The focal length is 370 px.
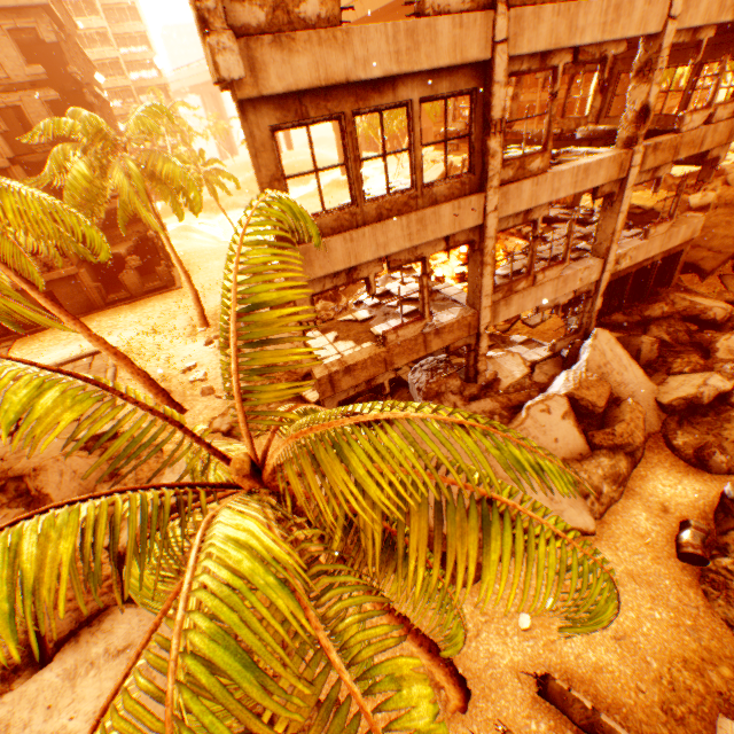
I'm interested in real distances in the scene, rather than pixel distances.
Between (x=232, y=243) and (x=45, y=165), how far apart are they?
34.4 metres

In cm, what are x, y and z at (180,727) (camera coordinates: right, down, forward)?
(-62, 121, 123)

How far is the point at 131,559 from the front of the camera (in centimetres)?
239

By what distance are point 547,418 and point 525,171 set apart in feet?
21.4

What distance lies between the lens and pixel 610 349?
460 inches

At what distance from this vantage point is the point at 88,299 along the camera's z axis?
2525cm

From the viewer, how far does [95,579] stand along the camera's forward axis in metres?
2.24

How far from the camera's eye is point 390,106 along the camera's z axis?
6.64m

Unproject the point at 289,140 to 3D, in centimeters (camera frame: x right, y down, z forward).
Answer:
(-1653, -4837, 7838)

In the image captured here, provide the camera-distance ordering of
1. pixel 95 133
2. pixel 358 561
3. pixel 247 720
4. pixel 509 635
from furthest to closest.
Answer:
pixel 95 133 → pixel 509 635 → pixel 358 561 → pixel 247 720

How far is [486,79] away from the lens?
711 centimetres

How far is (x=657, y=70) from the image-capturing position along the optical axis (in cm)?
880

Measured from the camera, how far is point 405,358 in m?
9.62

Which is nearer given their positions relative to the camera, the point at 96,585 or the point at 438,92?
the point at 96,585

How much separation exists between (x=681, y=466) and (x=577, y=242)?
7785 mm

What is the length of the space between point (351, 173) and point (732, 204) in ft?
67.2

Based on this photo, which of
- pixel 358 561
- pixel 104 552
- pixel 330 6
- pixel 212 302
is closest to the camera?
pixel 358 561

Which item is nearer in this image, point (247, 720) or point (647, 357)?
point (247, 720)

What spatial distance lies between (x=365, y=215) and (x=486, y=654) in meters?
9.20

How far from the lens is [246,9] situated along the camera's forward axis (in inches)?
201

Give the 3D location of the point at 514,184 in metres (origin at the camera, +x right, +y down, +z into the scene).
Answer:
(3.43, -4.26, 8.55)

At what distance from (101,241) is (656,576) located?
17003 millimetres

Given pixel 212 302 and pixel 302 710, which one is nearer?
pixel 302 710
